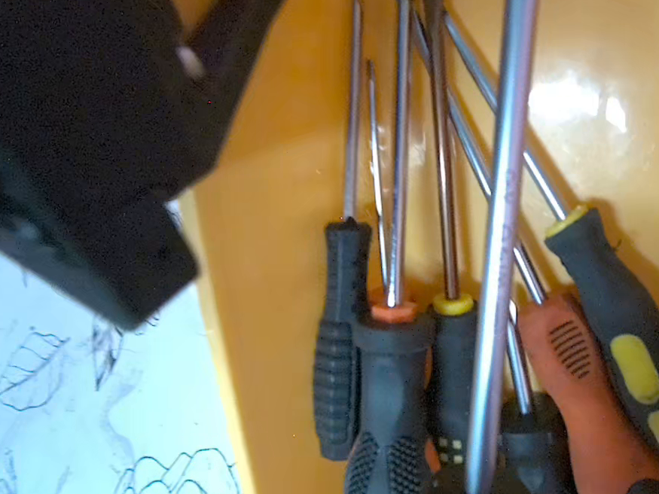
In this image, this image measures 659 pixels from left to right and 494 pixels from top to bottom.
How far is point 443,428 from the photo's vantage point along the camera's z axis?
0.166 m

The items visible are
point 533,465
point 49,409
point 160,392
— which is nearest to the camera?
point 533,465

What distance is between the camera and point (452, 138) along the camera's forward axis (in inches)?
6.21

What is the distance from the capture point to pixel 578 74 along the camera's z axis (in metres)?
0.133

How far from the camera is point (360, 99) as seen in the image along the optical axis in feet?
0.537

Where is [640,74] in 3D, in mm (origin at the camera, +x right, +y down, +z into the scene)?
(85, -45, 124)

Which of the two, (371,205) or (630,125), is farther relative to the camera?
(371,205)

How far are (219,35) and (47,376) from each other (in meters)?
0.280

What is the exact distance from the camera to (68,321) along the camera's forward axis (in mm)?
339

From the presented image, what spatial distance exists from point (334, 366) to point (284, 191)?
53mm

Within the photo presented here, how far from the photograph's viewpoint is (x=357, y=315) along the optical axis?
164mm

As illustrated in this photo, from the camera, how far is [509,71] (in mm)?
76

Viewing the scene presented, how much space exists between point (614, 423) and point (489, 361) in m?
0.077

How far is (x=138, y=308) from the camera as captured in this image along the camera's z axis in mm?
89

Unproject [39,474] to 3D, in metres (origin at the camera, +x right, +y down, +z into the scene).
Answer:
(-0.149, 0.115, 0.331)

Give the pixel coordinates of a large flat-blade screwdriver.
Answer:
(514, 120)

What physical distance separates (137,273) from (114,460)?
0.252m

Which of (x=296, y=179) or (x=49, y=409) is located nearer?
(x=296, y=179)
